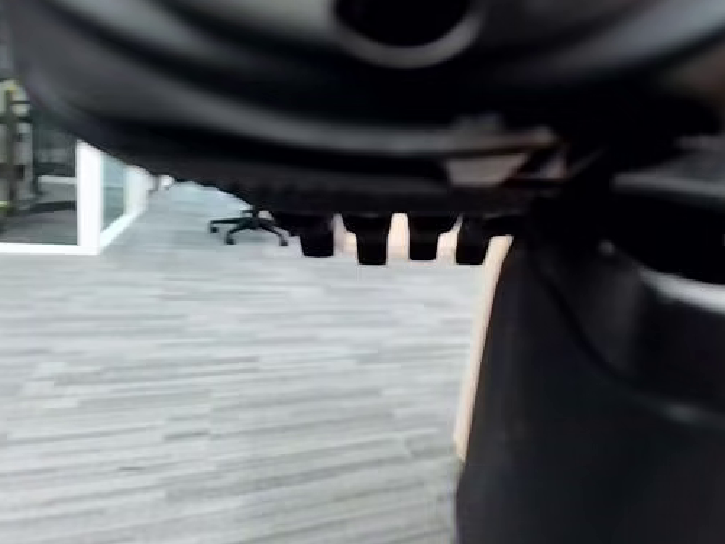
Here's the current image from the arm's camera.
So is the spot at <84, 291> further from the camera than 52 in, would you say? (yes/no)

yes

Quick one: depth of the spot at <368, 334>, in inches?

64.2 in

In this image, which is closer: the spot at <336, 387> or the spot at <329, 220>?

the spot at <329, 220>

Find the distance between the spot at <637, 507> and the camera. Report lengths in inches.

2.6 in

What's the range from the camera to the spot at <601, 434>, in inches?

2.5 in

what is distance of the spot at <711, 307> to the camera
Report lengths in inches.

2.1 in

